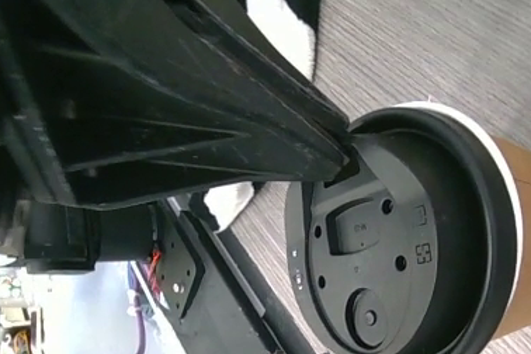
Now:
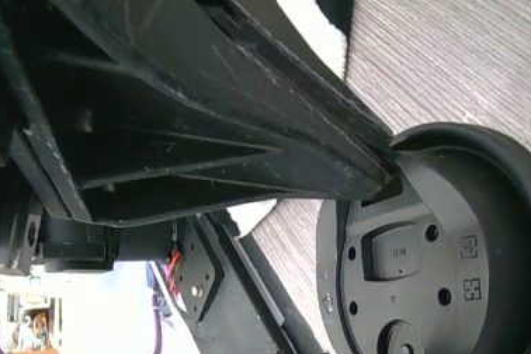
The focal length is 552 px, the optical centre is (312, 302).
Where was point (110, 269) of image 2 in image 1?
[92, 269]
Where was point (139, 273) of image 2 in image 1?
[120, 274]
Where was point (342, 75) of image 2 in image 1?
[310, 67]
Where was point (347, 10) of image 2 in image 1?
[314, 6]
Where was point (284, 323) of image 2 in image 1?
[265, 314]
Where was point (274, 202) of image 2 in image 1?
[251, 194]
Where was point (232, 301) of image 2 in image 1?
[214, 295]
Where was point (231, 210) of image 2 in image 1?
[208, 201]
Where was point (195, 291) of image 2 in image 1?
[177, 288]
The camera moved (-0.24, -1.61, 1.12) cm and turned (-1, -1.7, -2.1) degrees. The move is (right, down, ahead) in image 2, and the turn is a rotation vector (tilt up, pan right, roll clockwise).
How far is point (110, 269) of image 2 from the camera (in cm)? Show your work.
Same point in image 1: (92, 269)
Lens distortion: small
Without the rotation = (92, 269) rotated by (1, 1.7, 2.1) degrees = (112, 252)
Shift in y = 252 - 269 = -17 px
Pixels from centre = 252 - 302 = -50 px
Depth = (focal length * move down - pixels from centre * move ahead) / shift = (552 * (-1.61) - (-50) * 1.12) / (-17) = (-888.72 - (-56)) / (-17) = -832.72 / (-17) = 49.0 cm
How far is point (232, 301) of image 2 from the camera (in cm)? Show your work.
Same point in image 1: (214, 295)
Lens distortion: small
Without the rotation = (214, 295) rotated by (1, 1.7, 2.1) degrees = (231, 282)
Shift in y = 282 - 301 = -19 px
Pixels from centre = 282 - 302 = -20 px
Depth = (focal length * move down - pixels from centre * move ahead) / shift = (552 * (-1.61) - (-20) * 1.12) / (-19) = (-888.72 - (-22.4)) / (-19) = -866.32 / (-19) = 45.6 cm
